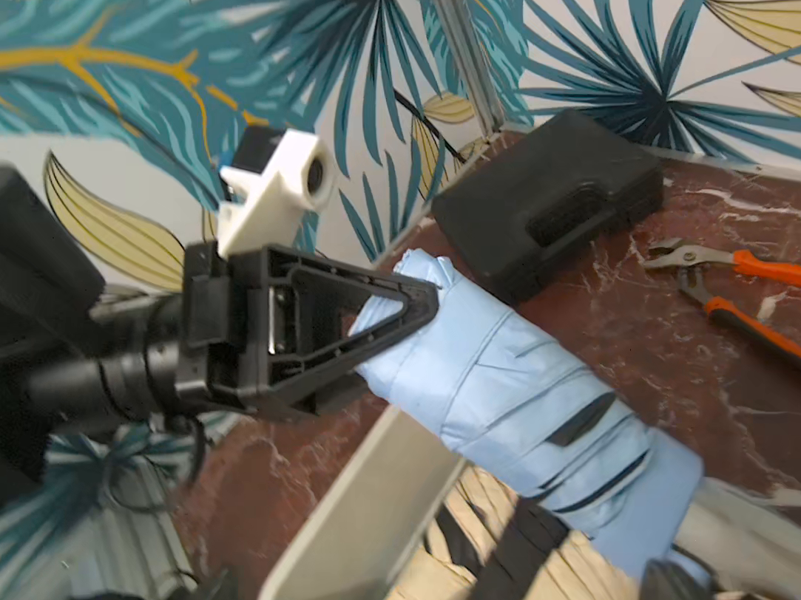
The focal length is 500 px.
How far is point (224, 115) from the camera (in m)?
0.606
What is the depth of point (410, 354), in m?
0.217
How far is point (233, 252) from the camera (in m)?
0.243
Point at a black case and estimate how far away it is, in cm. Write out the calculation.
Pixel: (572, 183)
Opposite edges: (464, 260), (632, 143)
Size in pixels = √((632 − 464)² + (260 − 143)²) = 205 px
Real size ≈ 23.1 cm
Depth = focal length × real size / size in pixels = 500 × 23.1 / 205 = 56.3 cm
